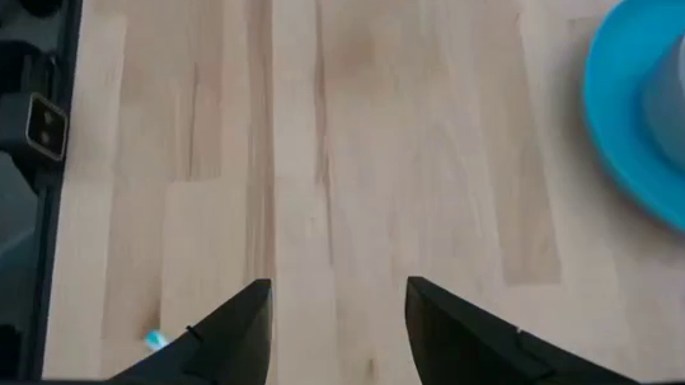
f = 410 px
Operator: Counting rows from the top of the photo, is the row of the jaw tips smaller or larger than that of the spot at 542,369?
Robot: smaller
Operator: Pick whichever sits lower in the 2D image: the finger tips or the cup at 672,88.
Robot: the finger tips
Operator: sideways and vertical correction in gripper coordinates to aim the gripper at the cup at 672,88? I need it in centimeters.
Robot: right 27.3 cm, then up 4.5 cm
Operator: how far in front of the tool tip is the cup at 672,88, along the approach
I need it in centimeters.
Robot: 23.0 cm
